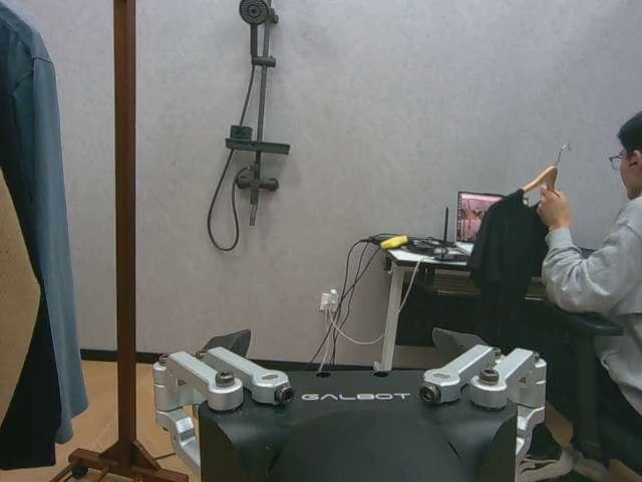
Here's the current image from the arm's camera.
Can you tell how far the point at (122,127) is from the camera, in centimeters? 99.4 cm
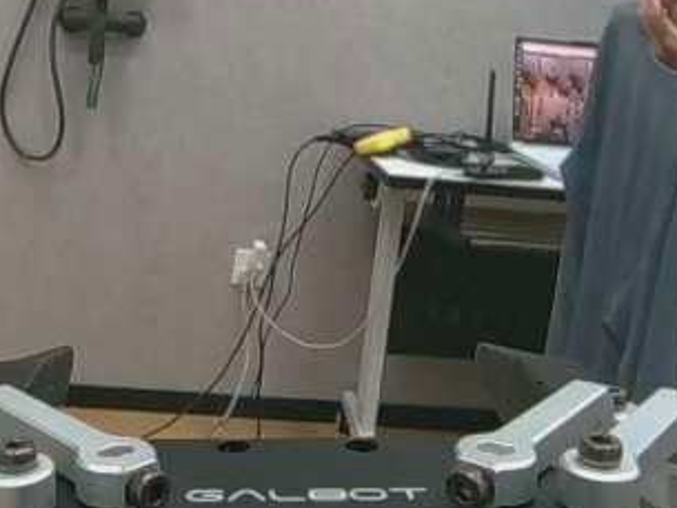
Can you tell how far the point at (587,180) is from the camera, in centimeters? 124.9 cm
